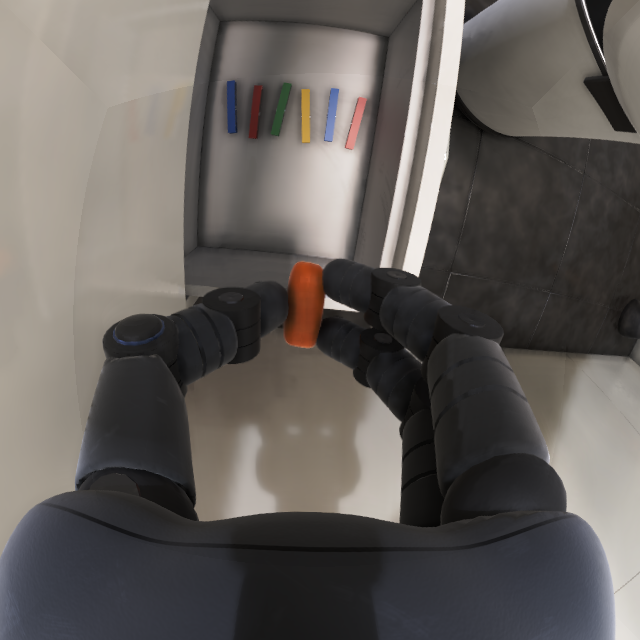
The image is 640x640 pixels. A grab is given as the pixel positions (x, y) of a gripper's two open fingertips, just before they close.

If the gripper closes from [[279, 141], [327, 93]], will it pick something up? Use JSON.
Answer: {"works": false, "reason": "blocked"}

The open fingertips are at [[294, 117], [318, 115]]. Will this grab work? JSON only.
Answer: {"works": true}

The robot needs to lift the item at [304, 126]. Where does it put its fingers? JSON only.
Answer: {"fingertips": [[293, 116], [319, 116]]}

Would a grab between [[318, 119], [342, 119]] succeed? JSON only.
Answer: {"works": true}

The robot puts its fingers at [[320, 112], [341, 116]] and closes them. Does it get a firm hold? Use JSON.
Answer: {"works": true}

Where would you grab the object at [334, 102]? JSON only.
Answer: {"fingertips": [[318, 113], [344, 116]]}

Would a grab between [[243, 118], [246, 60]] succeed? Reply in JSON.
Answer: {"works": false, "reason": "slips"}

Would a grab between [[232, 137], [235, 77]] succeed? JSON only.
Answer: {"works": true}

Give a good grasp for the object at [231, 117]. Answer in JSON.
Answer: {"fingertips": [[221, 108], [245, 105]]}

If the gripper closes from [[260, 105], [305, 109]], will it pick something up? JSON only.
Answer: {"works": false, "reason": "blocked"}

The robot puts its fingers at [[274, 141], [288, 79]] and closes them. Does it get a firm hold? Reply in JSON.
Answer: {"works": true}

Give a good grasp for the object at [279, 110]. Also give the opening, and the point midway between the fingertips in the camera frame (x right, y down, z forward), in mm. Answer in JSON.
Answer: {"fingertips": [[269, 107], [294, 111]], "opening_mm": 33, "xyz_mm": [-49, -267, 335]}

